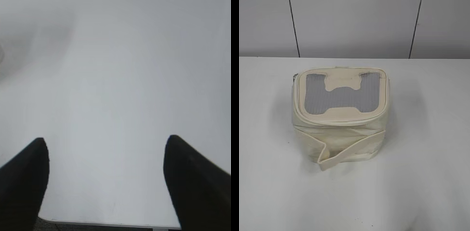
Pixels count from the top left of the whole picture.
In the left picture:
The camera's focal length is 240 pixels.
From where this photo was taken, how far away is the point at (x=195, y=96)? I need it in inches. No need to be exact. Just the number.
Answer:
16
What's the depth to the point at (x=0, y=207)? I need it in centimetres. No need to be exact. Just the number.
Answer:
7
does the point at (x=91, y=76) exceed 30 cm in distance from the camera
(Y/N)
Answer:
Y
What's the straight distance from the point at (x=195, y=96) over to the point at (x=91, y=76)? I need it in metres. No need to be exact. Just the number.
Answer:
0.19
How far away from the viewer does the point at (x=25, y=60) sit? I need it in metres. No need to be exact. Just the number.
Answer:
0.47
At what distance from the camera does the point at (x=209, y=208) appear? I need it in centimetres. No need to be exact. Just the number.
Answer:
8
